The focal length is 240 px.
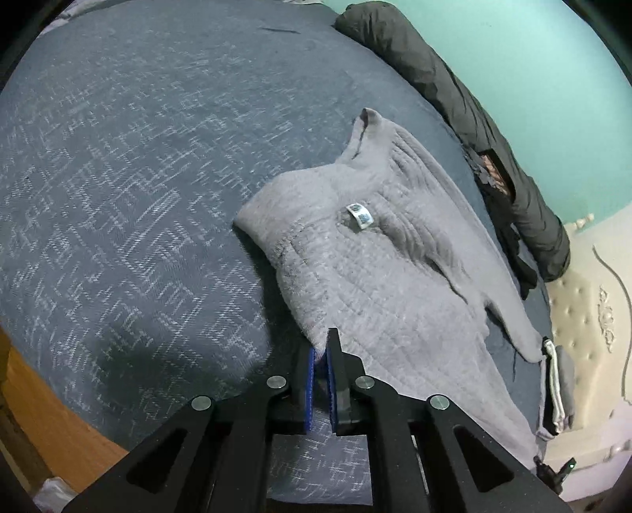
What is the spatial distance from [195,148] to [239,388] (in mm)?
160

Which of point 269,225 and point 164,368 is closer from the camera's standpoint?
point 164,368

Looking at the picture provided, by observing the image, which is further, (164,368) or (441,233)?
(441,233)

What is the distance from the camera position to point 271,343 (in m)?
0.14

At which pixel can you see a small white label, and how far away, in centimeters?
[360,215], 18.7 centimeters

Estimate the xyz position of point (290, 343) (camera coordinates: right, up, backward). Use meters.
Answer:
(-0.016, -0.046, -0.142)

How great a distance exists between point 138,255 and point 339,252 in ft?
0.42

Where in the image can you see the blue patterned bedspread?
[119, 178]

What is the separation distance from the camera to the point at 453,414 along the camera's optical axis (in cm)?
5.6

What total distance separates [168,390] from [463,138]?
3.685ft

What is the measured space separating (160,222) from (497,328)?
1.860 feet

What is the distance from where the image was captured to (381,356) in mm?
162

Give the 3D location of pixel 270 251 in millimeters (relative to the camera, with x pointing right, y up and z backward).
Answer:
(-27, 10, -141)

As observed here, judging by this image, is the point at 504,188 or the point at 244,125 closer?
the point at 244,125

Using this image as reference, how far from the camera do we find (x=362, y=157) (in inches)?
9.88

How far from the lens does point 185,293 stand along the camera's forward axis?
0.379 feet

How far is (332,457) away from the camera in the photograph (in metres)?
0.13

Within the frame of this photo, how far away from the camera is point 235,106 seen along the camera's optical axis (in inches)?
7.08

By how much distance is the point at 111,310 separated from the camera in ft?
0.29
